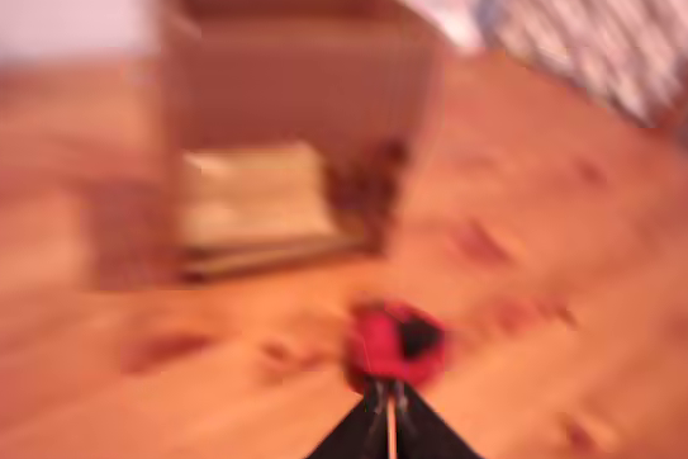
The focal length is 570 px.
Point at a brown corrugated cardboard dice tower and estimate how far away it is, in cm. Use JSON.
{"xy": [292, 72], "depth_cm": 31.3}
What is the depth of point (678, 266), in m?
0.506
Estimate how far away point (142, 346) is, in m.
0.355
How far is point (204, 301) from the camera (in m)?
0.391
